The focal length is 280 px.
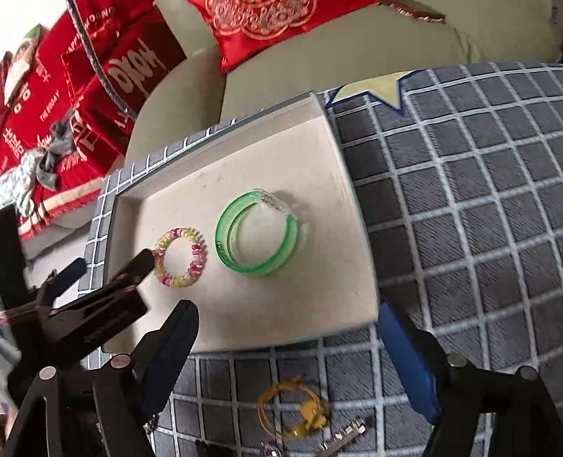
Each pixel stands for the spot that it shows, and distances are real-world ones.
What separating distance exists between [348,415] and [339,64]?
1.627 feet

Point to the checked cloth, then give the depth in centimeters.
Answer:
(500, 216), 16.4 centimeters

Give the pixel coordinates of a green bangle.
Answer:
(257, 232)

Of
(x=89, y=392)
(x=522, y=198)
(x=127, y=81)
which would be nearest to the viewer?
(x=89, y=392)

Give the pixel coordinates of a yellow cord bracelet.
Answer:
[295, 414]

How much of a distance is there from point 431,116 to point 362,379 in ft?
0.752

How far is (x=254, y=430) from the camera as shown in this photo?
0.606 feet

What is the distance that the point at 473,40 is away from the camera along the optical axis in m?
0.308

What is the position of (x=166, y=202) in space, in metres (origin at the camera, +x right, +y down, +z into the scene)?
(-0.142, -0.032, 0.325)

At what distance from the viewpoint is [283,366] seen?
19.7 cm

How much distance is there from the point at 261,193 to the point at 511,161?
0.224m

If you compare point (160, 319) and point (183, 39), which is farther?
point (183, 39)

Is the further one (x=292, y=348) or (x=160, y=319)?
(x=160, y=319)

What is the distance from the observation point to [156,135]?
0.515 meters

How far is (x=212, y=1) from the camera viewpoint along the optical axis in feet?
1.760

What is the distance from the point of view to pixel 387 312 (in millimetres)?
101

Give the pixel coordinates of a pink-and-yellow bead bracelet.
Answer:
[180, 258]

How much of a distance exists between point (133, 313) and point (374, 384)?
0.552 ft

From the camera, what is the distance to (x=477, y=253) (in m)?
0.165

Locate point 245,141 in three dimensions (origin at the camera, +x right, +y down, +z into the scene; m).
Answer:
(-0.039, -0.093, 0.291)

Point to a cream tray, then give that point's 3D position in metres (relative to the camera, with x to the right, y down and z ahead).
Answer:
[250, 321], at (-0.026, 0.076, 0.220)

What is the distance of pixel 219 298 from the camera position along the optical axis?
24.0cm
